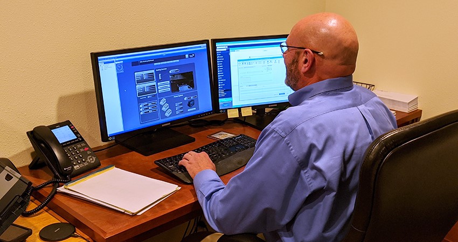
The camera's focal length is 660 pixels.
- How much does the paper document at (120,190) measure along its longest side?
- 1.2 feet
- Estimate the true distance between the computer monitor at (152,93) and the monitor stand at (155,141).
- 0.6 feet
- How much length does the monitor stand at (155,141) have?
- 0.9 feet
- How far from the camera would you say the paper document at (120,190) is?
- 6.5 feet
